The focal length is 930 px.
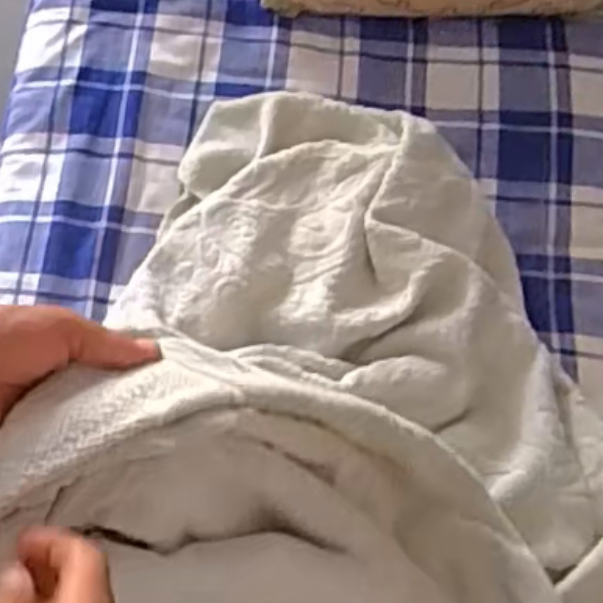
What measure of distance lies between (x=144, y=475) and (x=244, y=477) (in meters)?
0.062

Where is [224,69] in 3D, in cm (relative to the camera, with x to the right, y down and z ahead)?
(-8.0, -23.8, 93.4)

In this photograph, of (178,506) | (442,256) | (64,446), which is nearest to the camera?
(64,446)

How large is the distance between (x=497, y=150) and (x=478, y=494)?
1.200 feet

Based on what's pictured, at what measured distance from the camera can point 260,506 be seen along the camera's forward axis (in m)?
0.522

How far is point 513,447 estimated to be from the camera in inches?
30.70

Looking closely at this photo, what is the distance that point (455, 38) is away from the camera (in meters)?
0.976

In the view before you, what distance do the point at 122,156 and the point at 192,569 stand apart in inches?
19.74

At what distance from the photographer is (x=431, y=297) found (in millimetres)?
795

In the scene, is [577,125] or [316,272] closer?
[316,272]

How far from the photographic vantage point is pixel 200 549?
1.624 ft

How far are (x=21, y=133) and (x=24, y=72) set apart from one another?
69mm

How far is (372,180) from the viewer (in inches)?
32.90

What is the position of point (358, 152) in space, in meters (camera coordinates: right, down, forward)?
(0.051, -0.139, 0.864)

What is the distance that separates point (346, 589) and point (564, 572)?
0.861ft

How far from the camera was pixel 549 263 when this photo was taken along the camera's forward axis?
0.900m

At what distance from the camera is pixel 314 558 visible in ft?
1.799

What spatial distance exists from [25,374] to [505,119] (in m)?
0.640

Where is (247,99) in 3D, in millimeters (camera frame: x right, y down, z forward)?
(-54, -200, 905)

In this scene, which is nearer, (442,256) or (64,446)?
(64,446)

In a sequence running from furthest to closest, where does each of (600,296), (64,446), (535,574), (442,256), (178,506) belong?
(600,296)
(442,256)
(535,574)
(178,506)
(64,446)

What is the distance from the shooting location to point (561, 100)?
96.1 cm

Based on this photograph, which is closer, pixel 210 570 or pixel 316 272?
pixel 210 570
